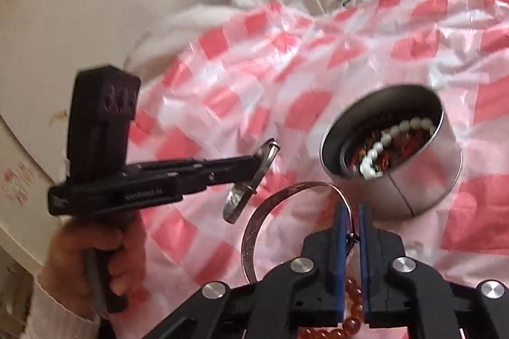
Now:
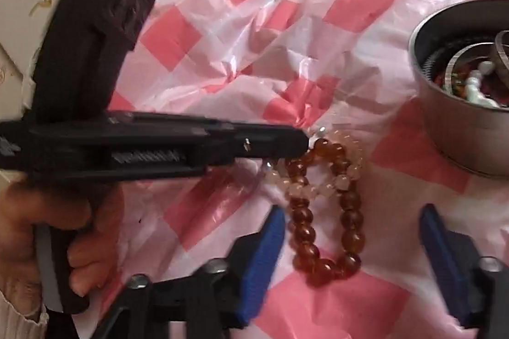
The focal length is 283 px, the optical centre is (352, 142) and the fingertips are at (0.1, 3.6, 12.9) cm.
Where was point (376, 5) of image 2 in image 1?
[318, 105]
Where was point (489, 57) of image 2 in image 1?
[383, 135]
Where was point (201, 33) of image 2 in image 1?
[200, 145]
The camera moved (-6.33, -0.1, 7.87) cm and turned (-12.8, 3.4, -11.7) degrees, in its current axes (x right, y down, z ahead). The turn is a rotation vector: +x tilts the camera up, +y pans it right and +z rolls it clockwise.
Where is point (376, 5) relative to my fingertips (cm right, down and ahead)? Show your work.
Match in image 1: (318, 105)
Lens distortion: large, but it has little effect on this depth
Without the rotation = (318, 105) rotated by (12.8, -3.4, 11.7) degrees = (314, 29)
Parallax in x = 314 - 376 = -62 px
Pixels from centre = 314 - 352 = -38 px
Depth = (focal length · move right - pixels from centre · move ahead) / parallax = (283 · (-6.33) - (-38) · 7.87) / (-62) = (-1791.39 - (-299.06)) / (-62) = -1492.33 / (-62) = 24.1 cm
Right of the camera ≈ 2.2 cm
Down from the camera ≈ -12.7 cm
From the fingertips = (right, down, depth) - fingertips = (2.2, -12.7, 24.1) - (0.1, 3.6, 12.9) = (2.1, -16.3, 11.2) cm
Is that point where the fingertips would close? no
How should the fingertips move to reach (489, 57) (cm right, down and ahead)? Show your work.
Match in image 1: (383, 135)
Lens distortion: too large to triangulate
Depth by eye ≈ 15.0 cm
Right of the camera ≈ 8.2 cm
Down from the camera ≈ -5.1 cm
From the fingertips = (right, down, depth) - fingertips = (8.2, -5.1, 15.0) - (0.1, 3.6, 12.9) = (8.1, -8.7, 2.1) cm
Is that point where the fingertips would close? no
